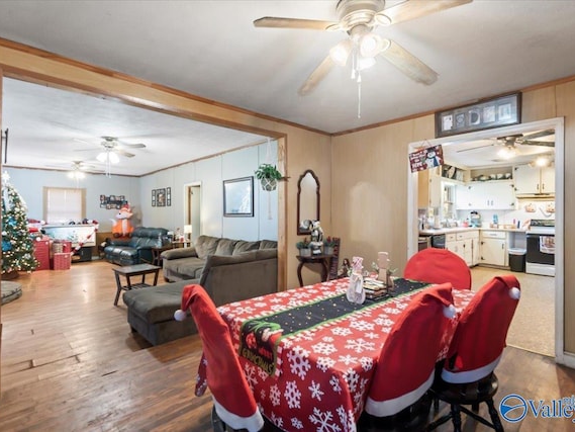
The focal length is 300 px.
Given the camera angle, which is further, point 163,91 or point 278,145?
point 278,145

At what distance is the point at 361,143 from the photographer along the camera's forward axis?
13.4ft

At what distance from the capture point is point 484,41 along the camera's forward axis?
2.07 m

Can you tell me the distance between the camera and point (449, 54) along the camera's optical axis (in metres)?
2.23

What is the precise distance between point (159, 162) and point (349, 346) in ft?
22.4

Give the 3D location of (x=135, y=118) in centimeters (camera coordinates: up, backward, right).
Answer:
(121, -377, -190)

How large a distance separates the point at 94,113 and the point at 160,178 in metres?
4.77

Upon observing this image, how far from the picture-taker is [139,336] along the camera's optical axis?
3157 mm

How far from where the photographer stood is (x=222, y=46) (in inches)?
82.0

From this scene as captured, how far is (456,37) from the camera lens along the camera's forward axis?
2.02 metres

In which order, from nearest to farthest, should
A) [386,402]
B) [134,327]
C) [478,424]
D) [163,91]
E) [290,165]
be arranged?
[386,402]
[478,424]
[163,91]
[134,327]
[290,165]

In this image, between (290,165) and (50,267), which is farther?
(50,267)

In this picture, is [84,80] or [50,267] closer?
[84,80]

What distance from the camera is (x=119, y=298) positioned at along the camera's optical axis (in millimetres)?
4422

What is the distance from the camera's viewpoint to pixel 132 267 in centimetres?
436

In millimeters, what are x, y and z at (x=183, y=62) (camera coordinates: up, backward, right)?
(1172, -2307, -796)

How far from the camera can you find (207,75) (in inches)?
99.6

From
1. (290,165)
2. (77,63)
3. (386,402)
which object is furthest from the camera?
(290,165)

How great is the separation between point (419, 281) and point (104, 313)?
3732 mm

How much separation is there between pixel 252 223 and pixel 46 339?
3.05m

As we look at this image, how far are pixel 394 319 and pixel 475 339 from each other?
0.35 metres

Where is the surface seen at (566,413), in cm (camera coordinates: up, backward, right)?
(-129, -203, 182)

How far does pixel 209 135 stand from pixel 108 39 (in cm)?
256
